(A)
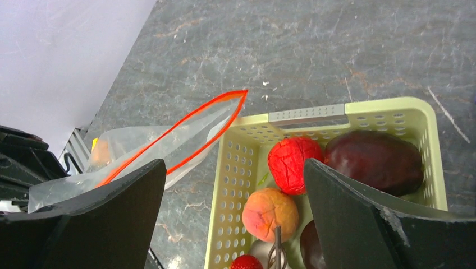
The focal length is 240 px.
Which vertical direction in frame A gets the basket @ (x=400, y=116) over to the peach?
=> down
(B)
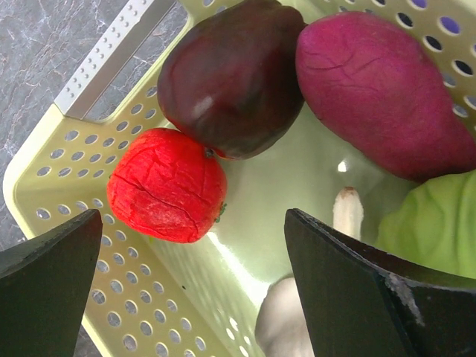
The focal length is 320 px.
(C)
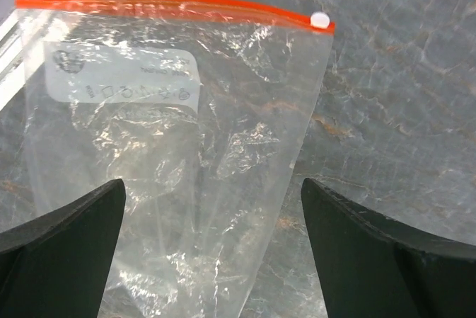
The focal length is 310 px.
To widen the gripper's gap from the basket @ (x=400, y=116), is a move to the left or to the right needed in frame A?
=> left
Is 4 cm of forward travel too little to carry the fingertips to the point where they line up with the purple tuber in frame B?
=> no
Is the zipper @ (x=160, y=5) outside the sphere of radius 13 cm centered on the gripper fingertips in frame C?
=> yes
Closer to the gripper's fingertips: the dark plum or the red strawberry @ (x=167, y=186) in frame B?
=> red strawberry
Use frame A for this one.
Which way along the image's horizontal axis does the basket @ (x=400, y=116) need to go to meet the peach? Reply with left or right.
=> left
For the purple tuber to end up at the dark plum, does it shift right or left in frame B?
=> left
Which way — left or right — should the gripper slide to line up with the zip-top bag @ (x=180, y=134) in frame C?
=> left
